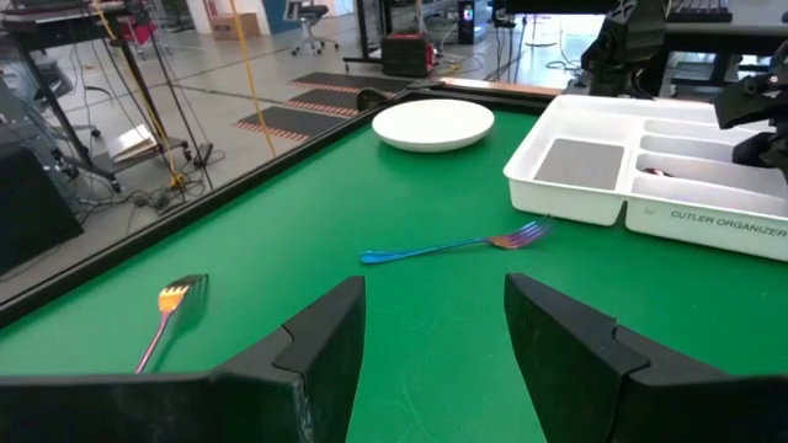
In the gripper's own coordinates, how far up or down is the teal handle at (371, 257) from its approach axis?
4.6 inches down
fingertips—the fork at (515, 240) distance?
13.0 inches
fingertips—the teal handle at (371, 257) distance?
12.2 inches
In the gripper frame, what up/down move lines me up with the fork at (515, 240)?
4.0 inches down
